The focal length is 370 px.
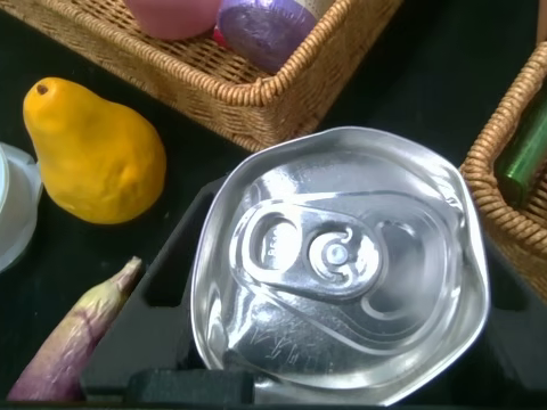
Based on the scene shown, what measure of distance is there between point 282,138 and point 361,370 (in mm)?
168

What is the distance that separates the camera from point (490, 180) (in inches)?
5.53

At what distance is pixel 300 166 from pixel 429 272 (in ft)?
0.126

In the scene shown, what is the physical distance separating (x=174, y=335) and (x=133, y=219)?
188 mm

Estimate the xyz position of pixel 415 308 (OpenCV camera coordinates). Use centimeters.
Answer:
(3.0, 2.2, 7.6)

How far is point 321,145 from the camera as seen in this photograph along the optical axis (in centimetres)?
9.1

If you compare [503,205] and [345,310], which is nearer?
[345,310]

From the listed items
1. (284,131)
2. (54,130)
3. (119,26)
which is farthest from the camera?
(119,26)

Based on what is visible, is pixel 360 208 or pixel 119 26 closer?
pixel 360 208

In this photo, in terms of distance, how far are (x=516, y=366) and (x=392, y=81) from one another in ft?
0.689

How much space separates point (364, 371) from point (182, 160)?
0.685 ft

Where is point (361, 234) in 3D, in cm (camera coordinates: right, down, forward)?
(2.0, 0.6, 8.2)

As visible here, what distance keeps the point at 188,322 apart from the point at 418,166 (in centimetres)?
6.3

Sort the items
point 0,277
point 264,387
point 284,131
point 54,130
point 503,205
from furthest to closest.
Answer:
1. point 0,277
2. point 284,131
3. point 54,130
4. point 503,205
5. point 264,387

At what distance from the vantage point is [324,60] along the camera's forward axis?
20.2 cm

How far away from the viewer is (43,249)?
0.834 feet

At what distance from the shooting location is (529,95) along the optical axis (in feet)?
0.493

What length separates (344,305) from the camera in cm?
7.7

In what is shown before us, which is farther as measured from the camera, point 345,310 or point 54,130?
point 54,130

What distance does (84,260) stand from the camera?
0.245 metres

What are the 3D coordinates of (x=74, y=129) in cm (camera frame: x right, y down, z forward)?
(-10.0, -3.8, 19.1)

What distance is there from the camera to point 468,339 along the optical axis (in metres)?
0.071

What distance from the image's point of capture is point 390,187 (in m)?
0.086
